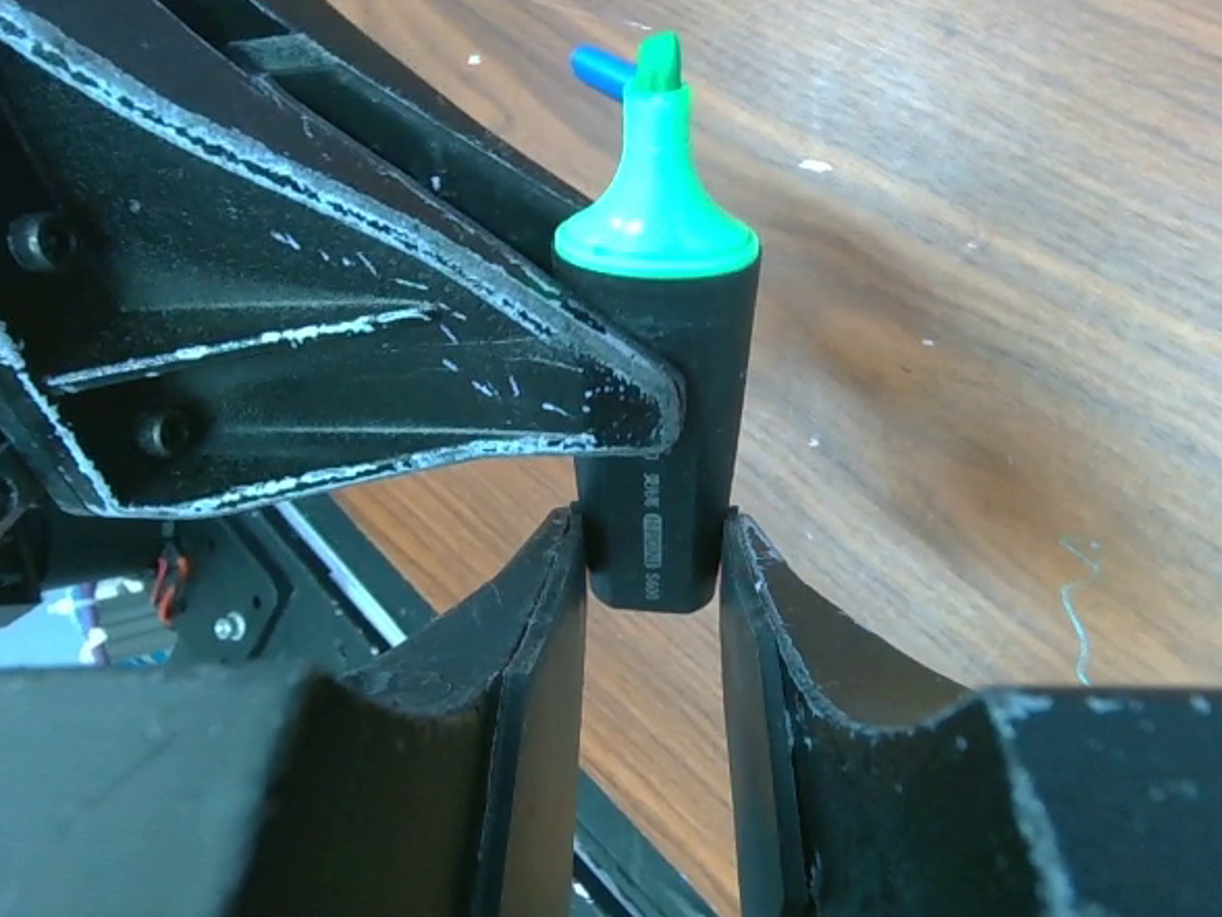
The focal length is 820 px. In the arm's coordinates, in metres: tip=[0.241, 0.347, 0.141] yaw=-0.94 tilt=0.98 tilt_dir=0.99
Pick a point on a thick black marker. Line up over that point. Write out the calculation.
Thick black marker: pixel (707, 367)
Going straight down, the gripper lands at: (654, 528)
Gap right in the image: about 0.020 m
Gap up in the image: about 0.027 m
Image right, in the arm's axes = (cos(yaw), sin(yaw)) = (cos(-0.94), sin(-0.94)) = (0.590, -0.808)
Image up, in the arm's axes = (-sin(yaw), cos(yaw)) = (0.808, 0.590)
Move = gap right * image right + gap up * image up = 0.020 * (0.590, -0.808) + 0.027 * (0.808, 0.590) = (0.034, 0.000) m
New position = tip + move = (0.241, 0.347) + (0.034, 0.000) = (0.275, 0.347) m
Length of the move = sqrt(0.034^2 + 0.000^2) = 0.034 m
Already lined up (within 0.02 m)? 0.034 >= 0.02, so no
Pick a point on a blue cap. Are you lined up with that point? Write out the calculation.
Blue cap: pixel (599, 69)
Going straight down, the gripper lands at: (654, 528)
Gap right in the image: about -0.080 m
Gap up in the image: about 0.146 m
Image right, in the arm's axes = (cos(yaw), sin(yaw)) = (cos(-0.94), sin(-0.94)) = (0.590, -0.808)
Image up, in the arm's axes = (-sin(yaw), cos(yaw)) = (0.808, 0.590)
Move = gap right * image right + gap up * image up = -0.080 * (0.590, -0.808) + 0.146 * (0.808, 0.590) = (0.071, 0.151) m
New position = tip + move = (0.241, 0.347) + (0.071, 0.151) = (0.312, 0.498) m
Length of the move = sqrt(0.071^2 + 0.151^2) = 0.167 m
Lined up (within 0.02 m)? 0.167 >= 0.02, so no
